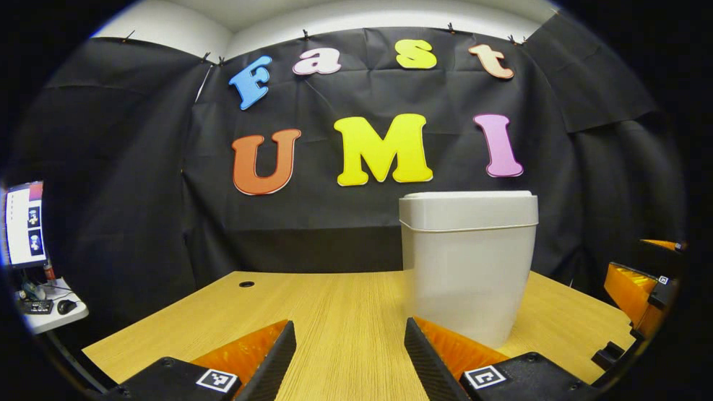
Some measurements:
The camera sees the point at (456, 256) at a depth of 9.8 inches.
The camera sees the tabletop at (326, 308) at a depth of 18.6 inches.
The camera sees the point at (481, 297) at a depth of 9.8 inches.
